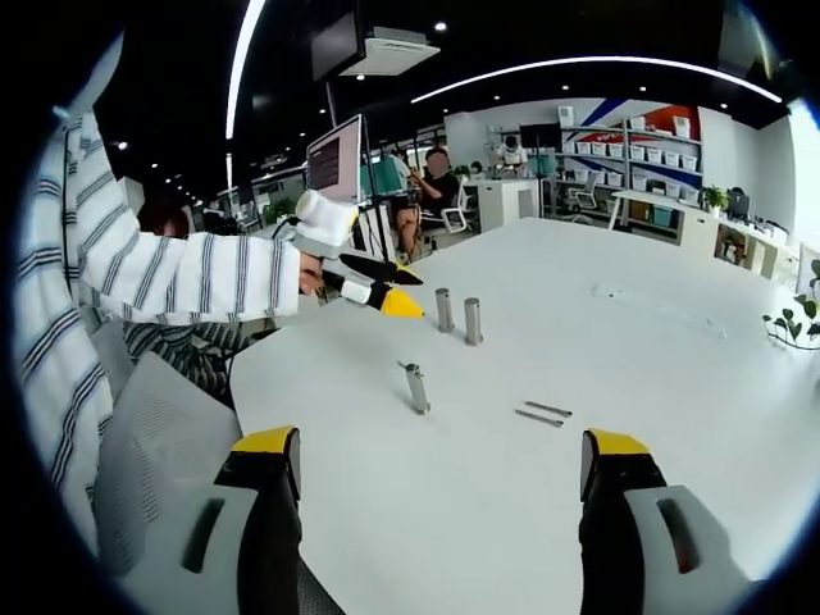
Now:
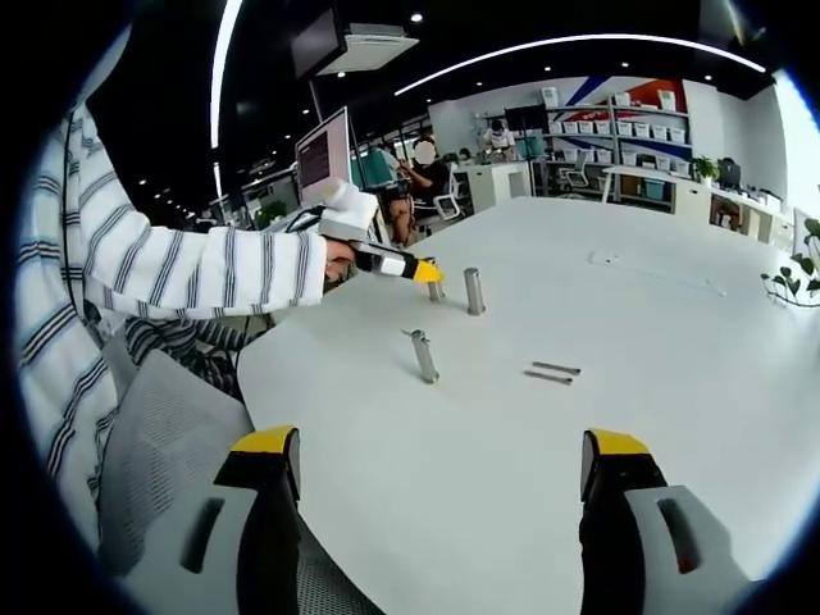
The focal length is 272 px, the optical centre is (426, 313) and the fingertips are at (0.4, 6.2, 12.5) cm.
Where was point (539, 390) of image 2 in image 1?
[530, 430]
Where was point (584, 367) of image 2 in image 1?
[576, 408]
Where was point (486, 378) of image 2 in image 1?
[477, 414]
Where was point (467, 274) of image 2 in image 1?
[467, 304]
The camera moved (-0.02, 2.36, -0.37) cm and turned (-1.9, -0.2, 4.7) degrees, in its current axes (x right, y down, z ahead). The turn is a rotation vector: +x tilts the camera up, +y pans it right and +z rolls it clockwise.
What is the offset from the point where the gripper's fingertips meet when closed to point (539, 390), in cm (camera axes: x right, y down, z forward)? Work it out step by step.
Match in image 1: (530, 430)
Lens distortion: too large to triangulate
Depth ≈ 24.2 cm
Right of the camera ≈ 11.0 cm
Down from the camera ≈ 7.4 cm
Offset = (right, down, depth) − fingertips = (11.0, 7.4, 24.2) − (0.4, 6.2, 12.5) = (10.6, 1.2, 11.7) cm
Between the fingers? no
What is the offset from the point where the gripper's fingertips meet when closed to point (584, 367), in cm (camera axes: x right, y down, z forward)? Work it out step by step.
Match in image 1: (576, 408)
Lens distortion: too large to triangulate
Depth ≈ 24.9 cm
Right of the camera ≈ 16.7 cm
Down from the camera ≈ 5.6 cm
Offset = (right, down, depth) − fingertips = (16.7, 5.6, 24.9) − (0.4, 6.2, 12.5) = (16.3, -0.6, 12.4) cm
Between the fingers? no
